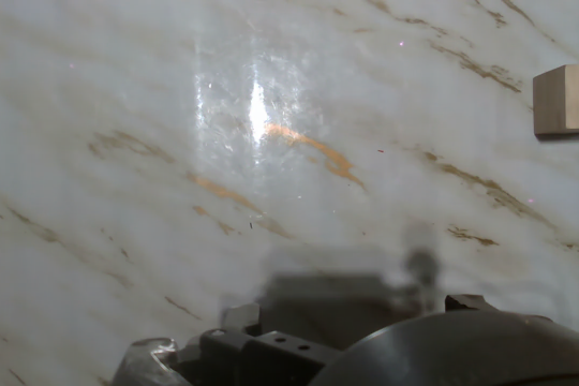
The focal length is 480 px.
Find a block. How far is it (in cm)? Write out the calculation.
Pixel: (566, 87)
Edge pixels: (567, 65), (567, 132)
Size in pixels = 132 − 65 = 67 px
True size ≈ 5.1 cm
Distance from the camera = focal length × true size / size in pixels = 480 × 5.1 / 67 = 36.5 cm
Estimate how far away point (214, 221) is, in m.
0.43
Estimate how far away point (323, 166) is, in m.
0.43
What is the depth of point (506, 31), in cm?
42.3
